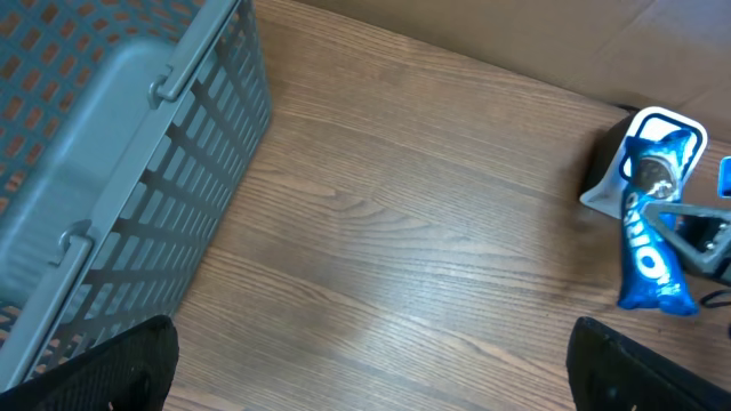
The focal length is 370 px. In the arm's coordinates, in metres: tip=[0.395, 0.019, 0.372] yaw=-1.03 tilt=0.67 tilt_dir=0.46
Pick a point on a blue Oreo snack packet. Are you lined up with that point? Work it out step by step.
Blue Oreo snack packet: pixel (653, 280)
Spot straight below the gripper: (345, 298)
Offset right in the picture ≈ 0.282 m
Offset up in the picture ≈ 0.022 m
Picture right, in the arm's axes = (cos(yaw), sin(yaw)) = (cos(-1.03), sin(-1.03)) = (0.515, -0.857)
Picture up, in the arm's axes = (-sin(yaw), cos(yaw)) = (0.857, 0.515)
Move = offset right × picture right + offset up × picture up = 0.282 × (0.515, -0.857) + 0.022 × (0.857, 0.515) = (0.164, -0.230) m
New position = tip + move = (0.395, 0.019) + (0.164, -0.230) = (0.559, -0.211) m
Length of the move = √(0.164² + (-0.230)²) = 0.282 m
Lined up (within 0.02 m)? 0.282 ≥ 0.02, so no
